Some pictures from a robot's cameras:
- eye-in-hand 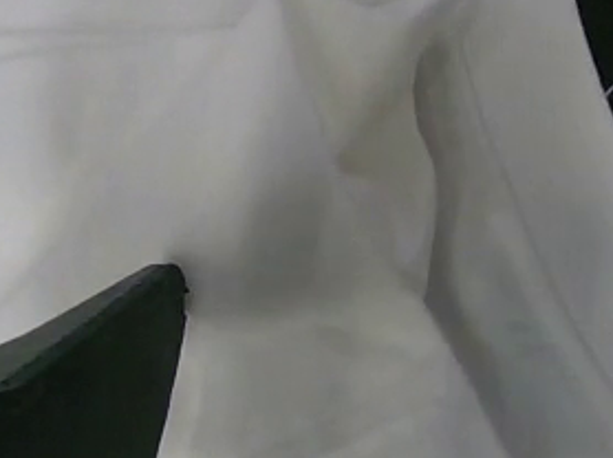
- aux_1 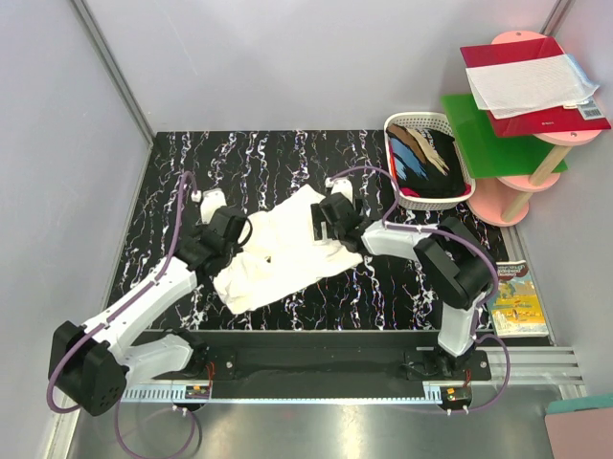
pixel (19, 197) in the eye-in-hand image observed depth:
188 mm.
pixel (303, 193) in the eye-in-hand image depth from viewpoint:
176 mm.
